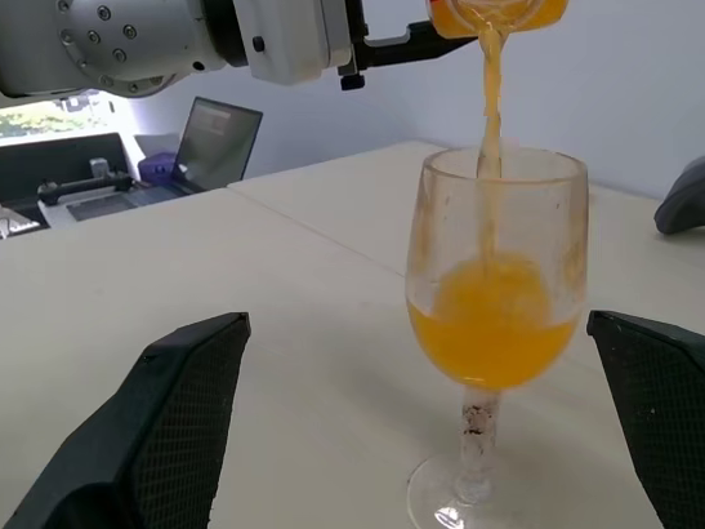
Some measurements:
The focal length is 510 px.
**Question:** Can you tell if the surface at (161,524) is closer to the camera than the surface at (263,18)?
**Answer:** Yes

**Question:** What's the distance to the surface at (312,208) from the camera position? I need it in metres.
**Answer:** 0.667

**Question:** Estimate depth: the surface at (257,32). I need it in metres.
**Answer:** 0.209

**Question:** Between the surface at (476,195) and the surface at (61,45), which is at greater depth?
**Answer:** surface at (61,45)

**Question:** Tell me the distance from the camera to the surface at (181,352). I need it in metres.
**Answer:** 0.076

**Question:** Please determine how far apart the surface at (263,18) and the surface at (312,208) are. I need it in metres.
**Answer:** 0.465

